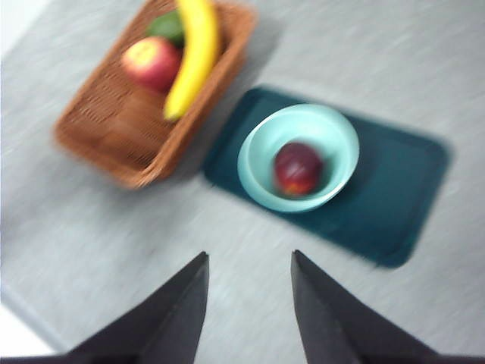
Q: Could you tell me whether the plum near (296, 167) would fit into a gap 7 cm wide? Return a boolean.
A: true
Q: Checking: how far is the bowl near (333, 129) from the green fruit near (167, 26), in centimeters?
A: 29.2 cm
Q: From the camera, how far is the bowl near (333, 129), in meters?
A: 0.381 m
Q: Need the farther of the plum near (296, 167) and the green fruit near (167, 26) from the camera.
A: the green fruit
